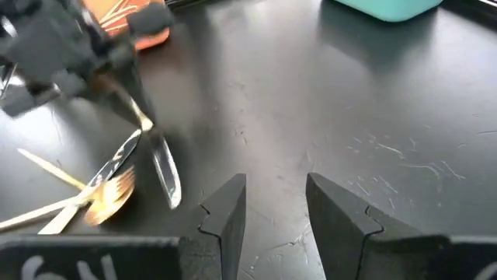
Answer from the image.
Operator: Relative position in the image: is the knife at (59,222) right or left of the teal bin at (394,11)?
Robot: left
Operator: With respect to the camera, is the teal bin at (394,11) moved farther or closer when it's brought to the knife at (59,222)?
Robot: closer
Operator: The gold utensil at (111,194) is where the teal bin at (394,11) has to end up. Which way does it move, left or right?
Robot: left
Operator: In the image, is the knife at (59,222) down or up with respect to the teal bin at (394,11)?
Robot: down
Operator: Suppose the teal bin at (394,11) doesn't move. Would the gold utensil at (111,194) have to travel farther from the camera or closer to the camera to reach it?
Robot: farther
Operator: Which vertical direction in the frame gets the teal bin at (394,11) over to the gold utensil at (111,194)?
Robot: down
